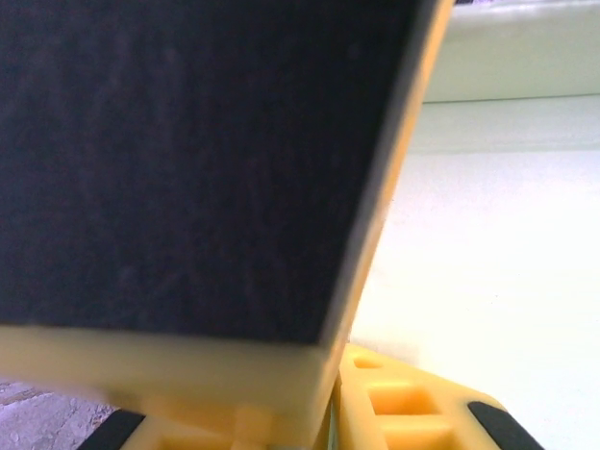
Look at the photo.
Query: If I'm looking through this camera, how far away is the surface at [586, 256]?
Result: About 10.2 centimeters.
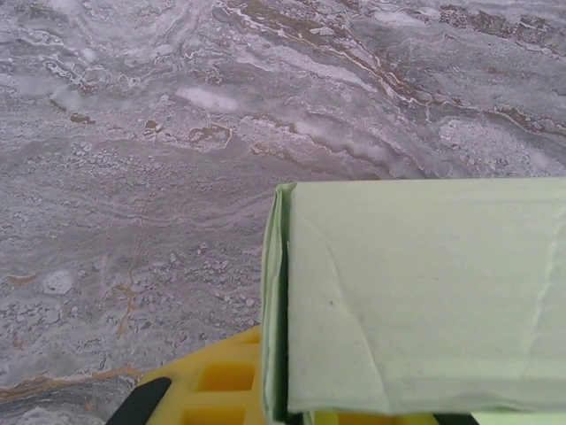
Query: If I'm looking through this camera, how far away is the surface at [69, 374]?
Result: About 12.5 centimeters.
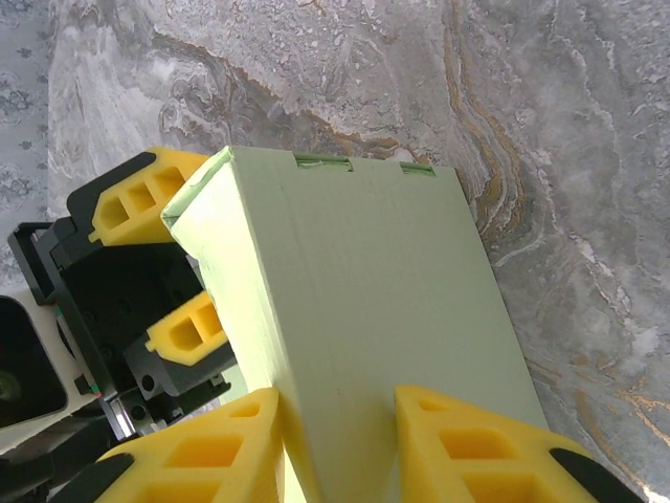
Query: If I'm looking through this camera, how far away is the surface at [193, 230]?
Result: About 10.7 centimeters.
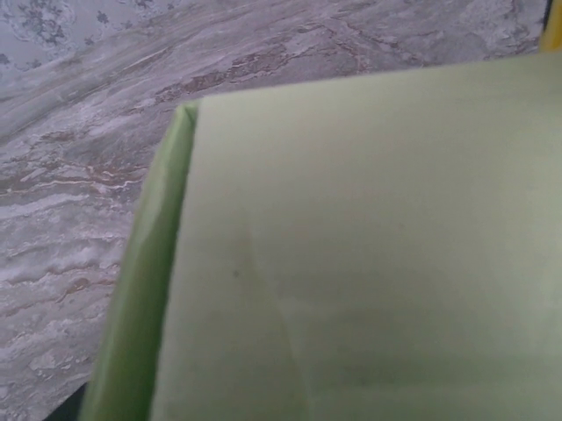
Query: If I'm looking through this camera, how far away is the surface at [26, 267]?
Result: About 17.0 centimeters.
